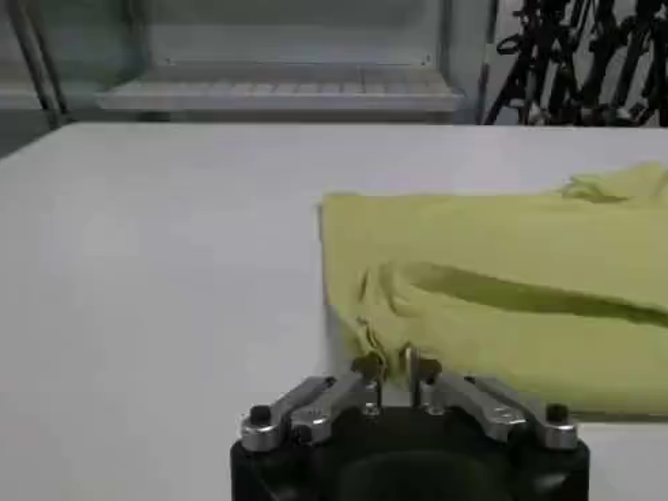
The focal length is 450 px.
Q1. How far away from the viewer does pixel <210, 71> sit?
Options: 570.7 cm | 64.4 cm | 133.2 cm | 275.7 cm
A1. 133.2 cm

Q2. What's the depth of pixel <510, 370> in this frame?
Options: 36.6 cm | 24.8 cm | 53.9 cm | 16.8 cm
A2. 24.8 cm

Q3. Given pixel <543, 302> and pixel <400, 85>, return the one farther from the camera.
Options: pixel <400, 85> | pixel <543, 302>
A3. pixel <400, 85>

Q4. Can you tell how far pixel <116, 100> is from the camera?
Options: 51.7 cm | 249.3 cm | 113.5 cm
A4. 113.5 cm

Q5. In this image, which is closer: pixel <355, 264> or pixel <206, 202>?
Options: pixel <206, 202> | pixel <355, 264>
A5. pixel <355, 264>

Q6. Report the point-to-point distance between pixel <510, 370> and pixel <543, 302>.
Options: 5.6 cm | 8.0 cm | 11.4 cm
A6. 8.0 cm

